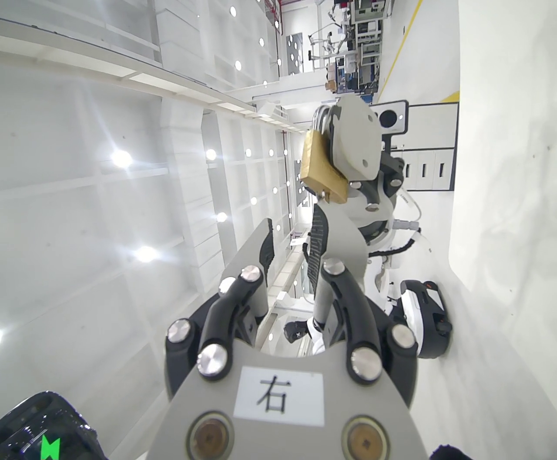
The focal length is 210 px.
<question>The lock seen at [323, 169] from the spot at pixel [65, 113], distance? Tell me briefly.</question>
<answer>Straight line: 377cm.</answer>
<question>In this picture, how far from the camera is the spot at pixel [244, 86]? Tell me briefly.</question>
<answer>597cm, roughly.</answer>
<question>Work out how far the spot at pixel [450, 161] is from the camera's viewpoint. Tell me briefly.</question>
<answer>Close to 151cm.</answer>
